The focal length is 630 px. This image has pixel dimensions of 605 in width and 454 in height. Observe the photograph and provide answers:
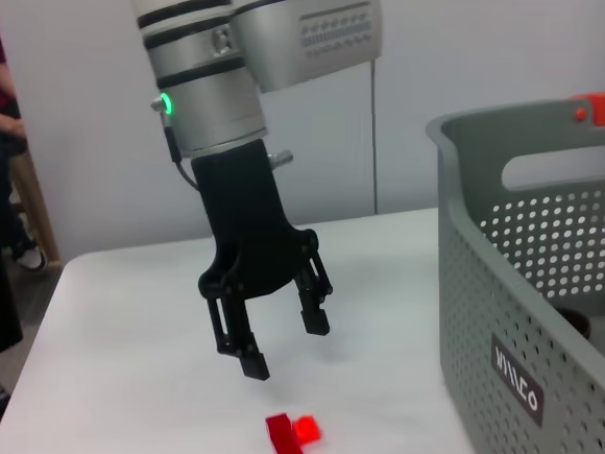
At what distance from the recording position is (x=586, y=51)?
75.1 centimetres

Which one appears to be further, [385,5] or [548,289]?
[385,5]

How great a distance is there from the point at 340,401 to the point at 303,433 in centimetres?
4.7

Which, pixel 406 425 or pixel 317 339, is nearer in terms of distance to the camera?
pixel 406 425

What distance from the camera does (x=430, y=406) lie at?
1.478 ft

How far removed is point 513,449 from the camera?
32.9 cm

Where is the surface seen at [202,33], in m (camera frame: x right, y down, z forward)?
(-0.057, -0.111, 0.368)

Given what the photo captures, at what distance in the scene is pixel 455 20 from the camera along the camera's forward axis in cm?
71.9

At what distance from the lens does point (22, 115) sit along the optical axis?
0.718 metres

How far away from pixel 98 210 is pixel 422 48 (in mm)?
428

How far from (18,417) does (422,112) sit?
1.751 feet

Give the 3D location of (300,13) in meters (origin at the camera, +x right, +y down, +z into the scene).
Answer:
(-0.001, -0.124, 0.369)

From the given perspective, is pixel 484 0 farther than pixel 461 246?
Yes

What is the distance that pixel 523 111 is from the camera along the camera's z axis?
43.4 centimetres

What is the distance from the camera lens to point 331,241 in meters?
0.703

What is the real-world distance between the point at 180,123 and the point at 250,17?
75 millimetres

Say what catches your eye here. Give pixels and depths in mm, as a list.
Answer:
- block (288, 437): 419 mm

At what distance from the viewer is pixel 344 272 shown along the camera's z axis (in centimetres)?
63.6
